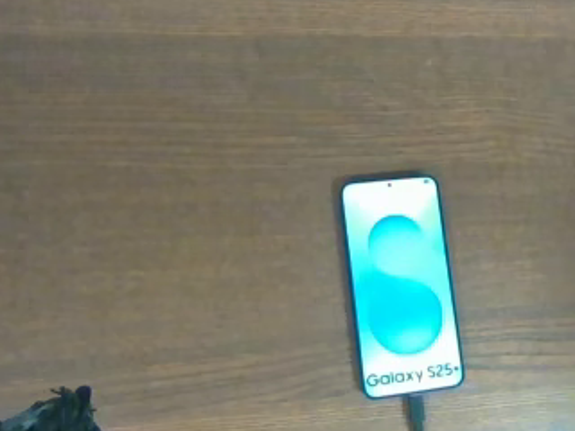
What is the distance between the spot at pixel [557, 128] and the spot at pixel [473, 43], measured point to point?
A) 99 mm
B) 206 mm

A

What's the 3D distance the spot at pixel [437, 378] to the spot at pixel [530, 417]?
A) 81 mm
B) 158 mm

A

What's the distance between the spot at pixel [257, 4] and the spot at pixel [193, 239]?
A) 191 mm
B) 96 mm
C) 136 mm

A

please estimate depth for the spot at pixel [530, 417]
A) 204 mm
B) 415 mm
C) 844 mm

B

What is the depth value of the spot at pixel [257, 4]?
A) 293 mm
B) 469 mm

B

distance camera the spot at pixel [193, 239]
A) 433 mm
B) 245 mm

A

please estimate depth for the spot at pixel [437, 378]
A) 413 mm
B) 859 mm
C) 3718 mm
D) 1787 mm

A

Say whether the spot at pixel [475, 313] is located less than 200 mm from the camera that shot this.
A) No
B) Yes

A

